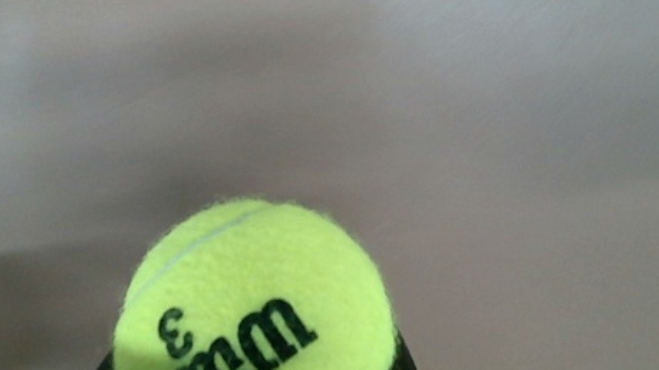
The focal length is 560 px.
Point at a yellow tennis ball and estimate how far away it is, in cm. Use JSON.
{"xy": [256, 331], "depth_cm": 11.2}
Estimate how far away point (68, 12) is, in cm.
31.8
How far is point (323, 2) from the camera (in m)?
0.30
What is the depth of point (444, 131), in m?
0.31
